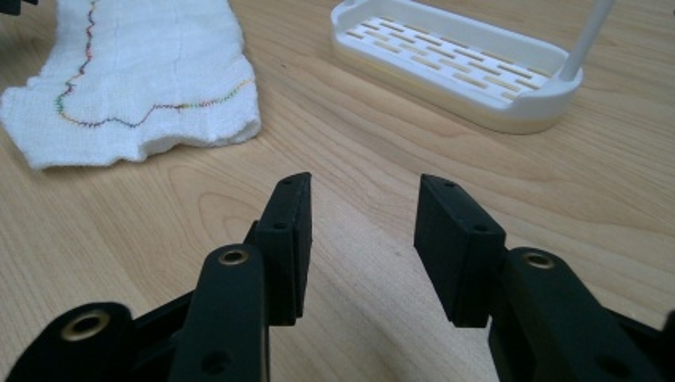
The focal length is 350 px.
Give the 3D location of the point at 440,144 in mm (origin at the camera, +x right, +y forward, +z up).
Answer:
(57, 191, 26)

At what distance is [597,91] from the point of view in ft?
0.715

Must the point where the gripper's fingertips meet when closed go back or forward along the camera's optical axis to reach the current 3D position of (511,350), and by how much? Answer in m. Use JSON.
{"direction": "back", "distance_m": 0.047}

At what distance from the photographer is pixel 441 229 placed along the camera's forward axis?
0.281 feet

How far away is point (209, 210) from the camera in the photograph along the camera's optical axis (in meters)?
0.167

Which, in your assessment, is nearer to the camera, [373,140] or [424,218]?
[424,218]

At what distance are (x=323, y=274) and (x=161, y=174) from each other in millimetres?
106

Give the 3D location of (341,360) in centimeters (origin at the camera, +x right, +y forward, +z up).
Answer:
(0.2, 12.2, -6.0)

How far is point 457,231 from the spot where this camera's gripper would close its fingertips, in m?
0.040

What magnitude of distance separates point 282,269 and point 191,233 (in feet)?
0.333

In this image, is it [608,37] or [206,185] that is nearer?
[206,185]

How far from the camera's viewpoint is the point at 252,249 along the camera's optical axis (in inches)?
2.83

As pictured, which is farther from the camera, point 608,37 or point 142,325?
point 608,37

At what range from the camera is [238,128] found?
19.2 cm

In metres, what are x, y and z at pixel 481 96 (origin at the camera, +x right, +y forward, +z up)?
(0.082, 0.194, 0.053)

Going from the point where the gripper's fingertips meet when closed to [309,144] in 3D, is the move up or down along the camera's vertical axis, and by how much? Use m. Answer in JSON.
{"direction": "up", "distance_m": 0.033}

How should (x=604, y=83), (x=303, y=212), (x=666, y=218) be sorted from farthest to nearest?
(x=604, y=83) → (x=666, y=218) → (x=303, y=212)

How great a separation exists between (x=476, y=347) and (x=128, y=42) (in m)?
0.305

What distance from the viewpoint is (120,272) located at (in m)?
0.147

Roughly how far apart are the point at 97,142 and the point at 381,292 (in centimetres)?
17.3

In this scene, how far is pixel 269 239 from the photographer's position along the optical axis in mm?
72

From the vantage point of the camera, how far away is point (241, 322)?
2.12 inches

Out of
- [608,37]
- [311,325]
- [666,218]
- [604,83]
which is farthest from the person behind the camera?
[608,37]

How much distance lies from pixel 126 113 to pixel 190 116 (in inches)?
1.63

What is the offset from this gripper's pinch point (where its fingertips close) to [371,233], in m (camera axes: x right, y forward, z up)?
(0.007, 0.043, -0.013)

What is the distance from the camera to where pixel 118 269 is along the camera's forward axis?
0.486 ft

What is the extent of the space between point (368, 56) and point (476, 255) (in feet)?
0.607
